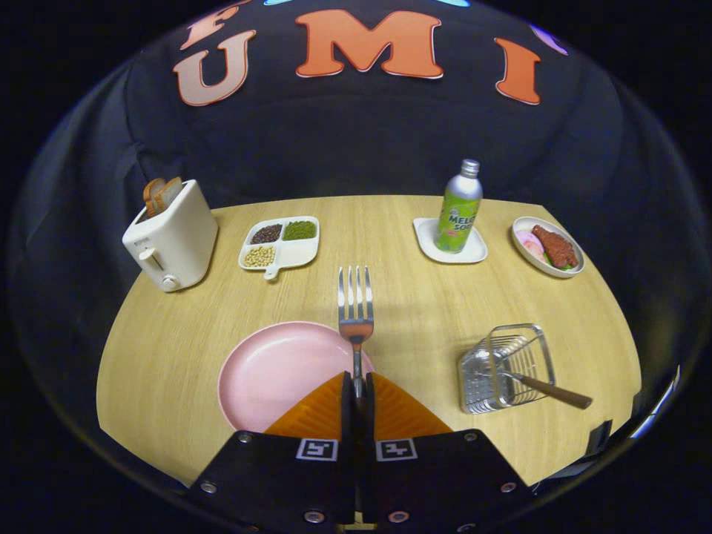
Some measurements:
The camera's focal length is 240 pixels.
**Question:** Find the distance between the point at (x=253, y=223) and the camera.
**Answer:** 54.6 cm

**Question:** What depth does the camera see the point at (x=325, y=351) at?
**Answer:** 29.8 cm

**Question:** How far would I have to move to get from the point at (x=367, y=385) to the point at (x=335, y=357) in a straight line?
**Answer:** 18.6 cm

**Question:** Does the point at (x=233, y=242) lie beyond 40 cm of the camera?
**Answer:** yes

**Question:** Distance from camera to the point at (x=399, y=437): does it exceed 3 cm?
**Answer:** yes

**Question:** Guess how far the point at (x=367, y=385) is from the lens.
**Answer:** 11.8 cm

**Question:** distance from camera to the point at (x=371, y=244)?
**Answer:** 46.8 cm

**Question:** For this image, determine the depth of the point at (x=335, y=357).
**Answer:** 29.1 cm

